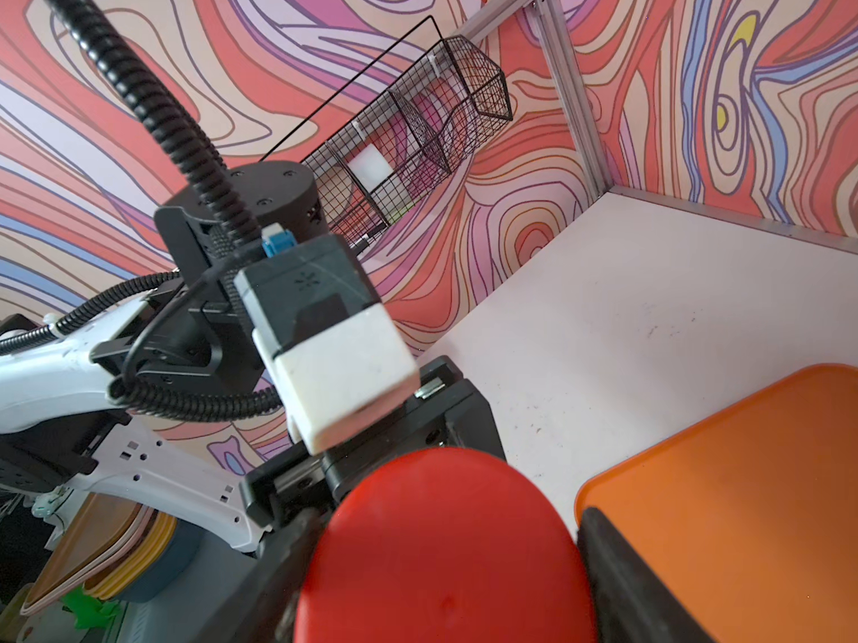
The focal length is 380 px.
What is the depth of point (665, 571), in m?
0.354
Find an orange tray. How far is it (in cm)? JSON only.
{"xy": [817, 518], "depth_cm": 32.3}
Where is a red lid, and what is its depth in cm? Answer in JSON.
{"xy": [447, 564], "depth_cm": 7.7}
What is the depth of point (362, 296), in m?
0.104
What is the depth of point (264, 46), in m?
0.550
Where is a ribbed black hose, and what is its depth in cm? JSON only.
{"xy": [99, 307], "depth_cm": 26.7}
